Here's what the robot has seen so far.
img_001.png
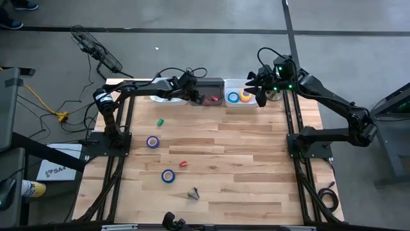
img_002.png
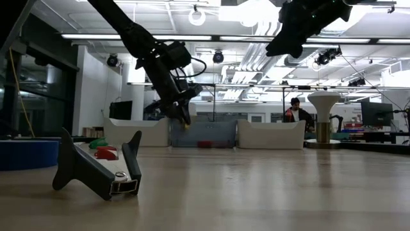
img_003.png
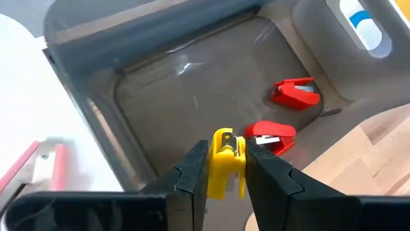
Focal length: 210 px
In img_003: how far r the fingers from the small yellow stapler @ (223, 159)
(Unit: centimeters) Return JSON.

{"value_cm": 1.9}

